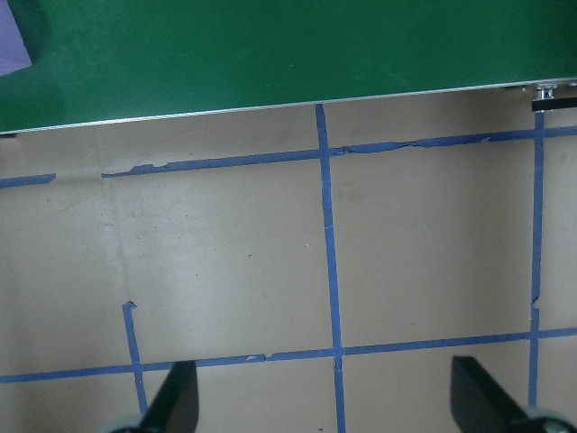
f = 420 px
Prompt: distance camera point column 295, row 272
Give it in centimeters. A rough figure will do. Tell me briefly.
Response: The camera is separated from point column 295, row 272 by 49 cm.

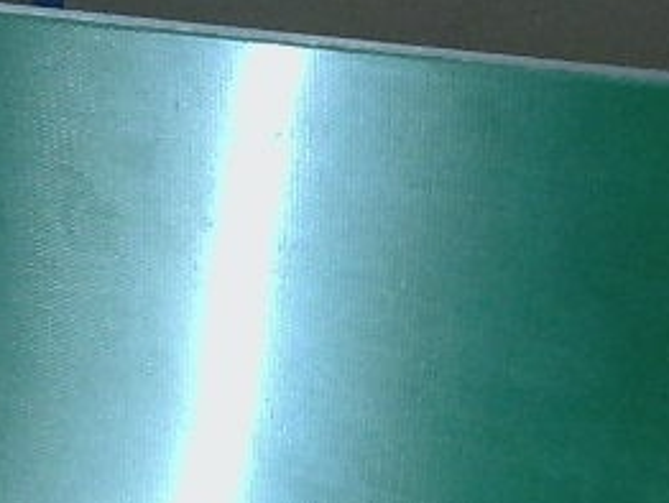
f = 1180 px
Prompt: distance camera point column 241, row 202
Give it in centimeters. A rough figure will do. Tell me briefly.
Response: The camera is separated from point column 241, row 202 by 22 cm.

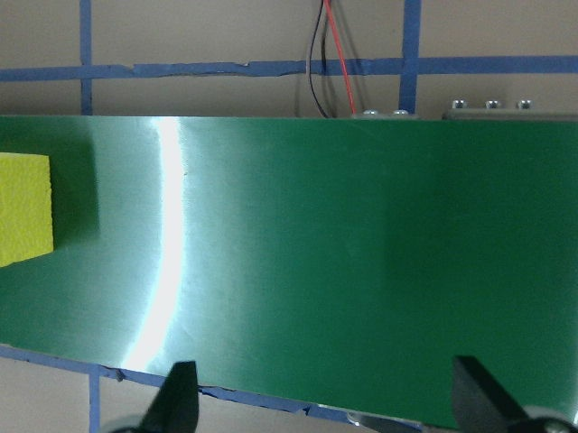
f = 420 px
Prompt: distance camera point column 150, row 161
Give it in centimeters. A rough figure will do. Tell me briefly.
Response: The camera is separated from point column 150, row 161 by 23 cm.

